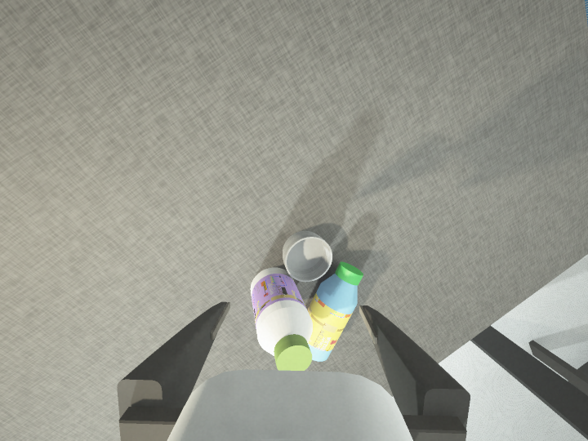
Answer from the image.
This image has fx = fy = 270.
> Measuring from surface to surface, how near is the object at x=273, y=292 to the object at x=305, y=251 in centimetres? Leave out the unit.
0.4
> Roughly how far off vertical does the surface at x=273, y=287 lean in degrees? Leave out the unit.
0
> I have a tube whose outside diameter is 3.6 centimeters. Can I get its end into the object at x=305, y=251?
Yep
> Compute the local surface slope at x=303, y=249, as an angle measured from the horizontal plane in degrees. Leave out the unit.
0
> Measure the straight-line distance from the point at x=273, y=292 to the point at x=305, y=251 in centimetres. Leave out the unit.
6.9
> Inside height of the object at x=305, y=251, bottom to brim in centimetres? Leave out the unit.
2.3
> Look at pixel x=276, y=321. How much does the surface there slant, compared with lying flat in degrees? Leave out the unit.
59
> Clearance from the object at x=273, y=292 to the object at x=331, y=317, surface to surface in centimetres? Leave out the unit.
2.0
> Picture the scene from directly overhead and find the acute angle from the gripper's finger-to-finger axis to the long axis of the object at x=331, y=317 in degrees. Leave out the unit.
66
